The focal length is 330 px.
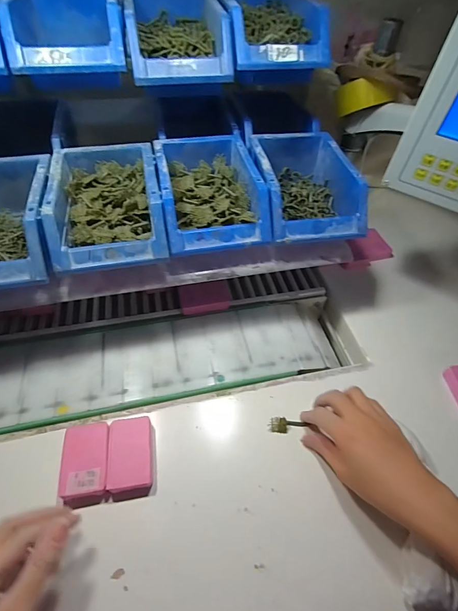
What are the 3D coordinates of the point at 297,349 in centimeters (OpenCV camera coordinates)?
(9.5, 6.1, 45.7)

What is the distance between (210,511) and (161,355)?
0.622ft

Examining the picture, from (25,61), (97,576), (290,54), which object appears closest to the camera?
(97,576)

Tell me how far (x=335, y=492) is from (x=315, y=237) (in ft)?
0.949

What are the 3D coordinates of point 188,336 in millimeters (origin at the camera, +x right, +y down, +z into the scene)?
(-56, 44, 466)

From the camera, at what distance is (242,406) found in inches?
16.35

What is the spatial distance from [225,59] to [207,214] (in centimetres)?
19.4

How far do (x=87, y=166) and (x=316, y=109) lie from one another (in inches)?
18.55

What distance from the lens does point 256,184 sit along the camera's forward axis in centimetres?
39.9

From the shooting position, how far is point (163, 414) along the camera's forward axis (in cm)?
39.8

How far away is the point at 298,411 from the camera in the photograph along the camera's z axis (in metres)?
0.411

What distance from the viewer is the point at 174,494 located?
0.352 m

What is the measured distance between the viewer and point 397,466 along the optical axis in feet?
0.978

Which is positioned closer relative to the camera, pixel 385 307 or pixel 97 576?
pixel 97 576

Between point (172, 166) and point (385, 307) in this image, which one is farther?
point (385, 307)

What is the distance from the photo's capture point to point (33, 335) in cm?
46.6

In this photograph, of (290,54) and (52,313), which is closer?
(290,54)

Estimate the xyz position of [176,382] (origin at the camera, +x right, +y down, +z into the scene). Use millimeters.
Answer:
(-67, 97, 420)

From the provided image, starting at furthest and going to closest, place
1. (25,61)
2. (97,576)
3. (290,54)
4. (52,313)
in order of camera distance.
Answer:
(52,313), (290,54), (25,61), (97,576)

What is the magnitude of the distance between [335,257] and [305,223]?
0.070 meters

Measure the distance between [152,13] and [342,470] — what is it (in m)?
0.639

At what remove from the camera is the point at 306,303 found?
53.6cm

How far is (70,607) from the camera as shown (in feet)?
0.962
